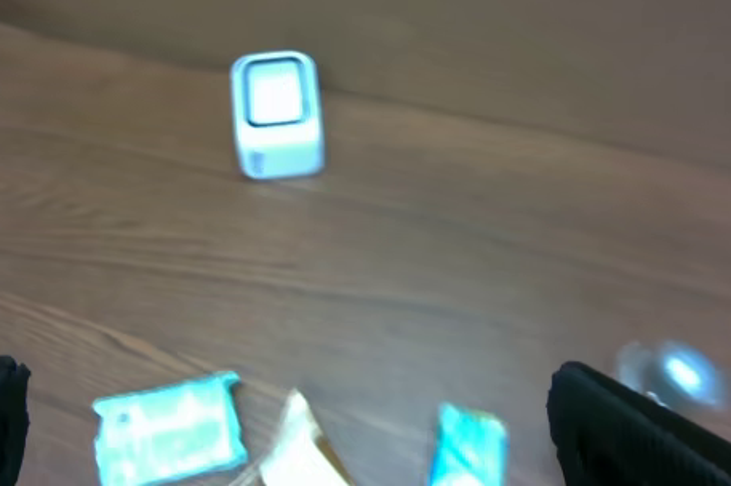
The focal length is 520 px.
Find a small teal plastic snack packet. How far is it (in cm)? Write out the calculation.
Position in the image: (168, 438)
Opposite edges: (95, 446), (236, 418)
Apparent span = sqrt((236 - 95)^2 + (446 - 418)^2) = 144 px
Real span: about 12.5 cm
Depth = focal length * real span / apparent span = 520 * 12.5 / 144 = 45.1 cm
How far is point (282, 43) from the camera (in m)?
0.654
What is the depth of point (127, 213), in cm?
59.2
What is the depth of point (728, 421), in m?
0.426
